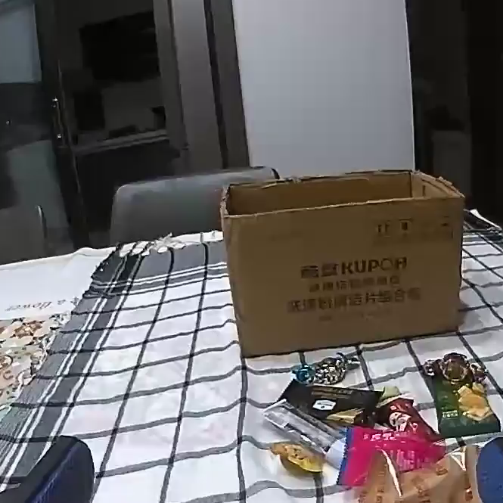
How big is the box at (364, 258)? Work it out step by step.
Real size ≈ 22.7 cm
Opposite edges: (228, 271), (460, 249)
Apparent size = √((460 − 228)² + (271 − 249)²) = 233 px
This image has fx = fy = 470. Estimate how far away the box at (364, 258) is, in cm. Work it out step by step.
Distance = focal length × real size ÷ apparent size = 470 × 22.7 ÷ 233 = 45.8 cm
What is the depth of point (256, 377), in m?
0.443
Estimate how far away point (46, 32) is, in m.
1.376
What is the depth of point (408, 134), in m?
1.539
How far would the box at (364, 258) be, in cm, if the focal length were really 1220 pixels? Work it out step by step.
Distance = focal length × real size ÷ apparent size = 1220 × 22.7 ÷ 233 = 118.9 cm
